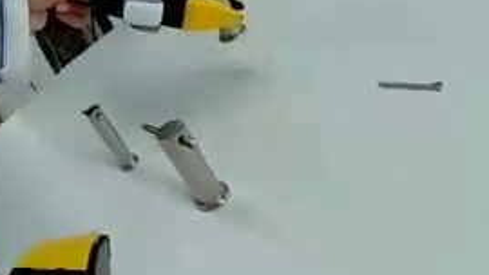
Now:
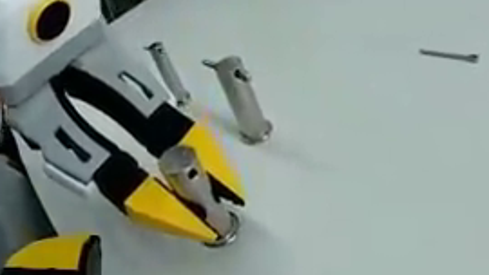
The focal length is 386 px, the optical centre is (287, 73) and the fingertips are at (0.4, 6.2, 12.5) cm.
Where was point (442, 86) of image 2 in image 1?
[404, 120]
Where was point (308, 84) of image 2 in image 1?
[261, 136]
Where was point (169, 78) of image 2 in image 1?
[112, 143]
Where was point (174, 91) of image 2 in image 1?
[119, 155]
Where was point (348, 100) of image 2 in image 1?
[306, 150]
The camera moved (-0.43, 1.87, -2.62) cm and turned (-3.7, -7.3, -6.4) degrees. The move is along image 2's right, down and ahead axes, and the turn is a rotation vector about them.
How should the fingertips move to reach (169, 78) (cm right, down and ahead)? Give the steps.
In image 1: (112, 143)
Lens distortion: too large to triangulate
Estimated depth ≈ 33.9 cm
Right of the camera ≈ -10.8 cm
Down from the camera ≈ 0.4 cm
From the fingertips = (right, down, depth) - fingertips = (-10.8, 0.4, 33.9) - (0.4, 6.2, 12.5) = (-11.2, -5.8, 21.4) cm
Is that point where the fingertips would close? no
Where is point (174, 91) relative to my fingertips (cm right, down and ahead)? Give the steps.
In image 1: (119, 155)
Lens distortion: too large to triangulate
Estimated depth ≈ 34.6 cm
Right of the camera ≈ -10.5 cm
Down from the camera ≈ 1.6 cm
From the fingertips = (right, down, depth) - fingertips = (-10.5, 1.6, 34.6) - (0.4, 6.2, 12.5) = (-10.9, -4.6, 22.1) cm
Is that point where the fingertips would close? no
